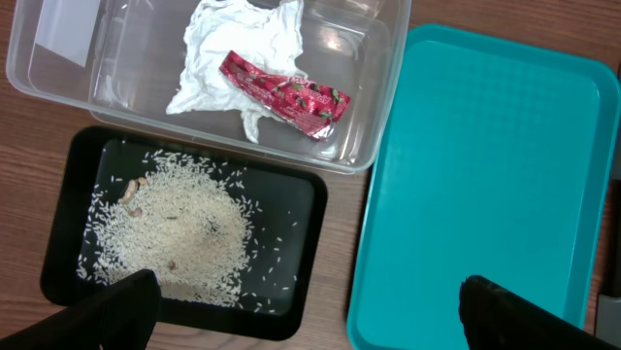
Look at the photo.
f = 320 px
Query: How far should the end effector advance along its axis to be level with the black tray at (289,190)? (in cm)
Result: 25.9 cm.
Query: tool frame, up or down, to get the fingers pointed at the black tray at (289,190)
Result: Down.
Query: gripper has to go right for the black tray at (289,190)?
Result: No.
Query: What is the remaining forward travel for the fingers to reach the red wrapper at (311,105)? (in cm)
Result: 26.6 cm.
